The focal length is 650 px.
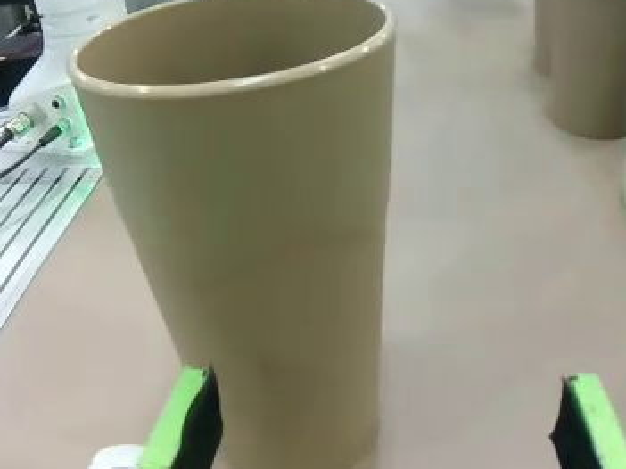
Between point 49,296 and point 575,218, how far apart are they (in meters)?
0.31

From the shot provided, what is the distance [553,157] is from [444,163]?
7.6 cm

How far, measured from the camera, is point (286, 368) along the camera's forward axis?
18.9cm

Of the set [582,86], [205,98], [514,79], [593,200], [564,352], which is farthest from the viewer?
[514,79]

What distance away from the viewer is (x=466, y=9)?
27.60 inches

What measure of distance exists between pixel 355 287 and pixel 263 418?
6.1cm

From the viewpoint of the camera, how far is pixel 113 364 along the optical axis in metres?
0.30

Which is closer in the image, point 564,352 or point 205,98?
point 205,98

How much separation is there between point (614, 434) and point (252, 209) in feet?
0.30

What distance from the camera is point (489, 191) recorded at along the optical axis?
38.5cm

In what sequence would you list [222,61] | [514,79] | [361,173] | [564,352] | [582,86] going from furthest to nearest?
[514,79] > [582,86] > [564,352] > [222,61] > [361,173]

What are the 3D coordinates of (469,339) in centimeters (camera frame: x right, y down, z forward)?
(7.2, 4.9, 28.8)

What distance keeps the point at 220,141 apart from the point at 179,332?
0.260 ft

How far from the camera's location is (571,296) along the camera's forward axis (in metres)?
0.30

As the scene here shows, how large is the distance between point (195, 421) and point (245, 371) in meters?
0.08

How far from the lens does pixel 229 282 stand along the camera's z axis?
0.17m

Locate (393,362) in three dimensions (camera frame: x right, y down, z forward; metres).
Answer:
(0.036, 0.058, 0.282)

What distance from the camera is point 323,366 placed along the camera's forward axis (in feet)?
0.63

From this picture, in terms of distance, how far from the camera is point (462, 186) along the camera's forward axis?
1.288 ft

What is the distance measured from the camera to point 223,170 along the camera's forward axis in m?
0.14

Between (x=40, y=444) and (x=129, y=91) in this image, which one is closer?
(x=129, y=91)

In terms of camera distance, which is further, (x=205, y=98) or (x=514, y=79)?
(x=514, y=79)

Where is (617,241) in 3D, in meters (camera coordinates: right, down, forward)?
(0.170, 0.006, 0.330)
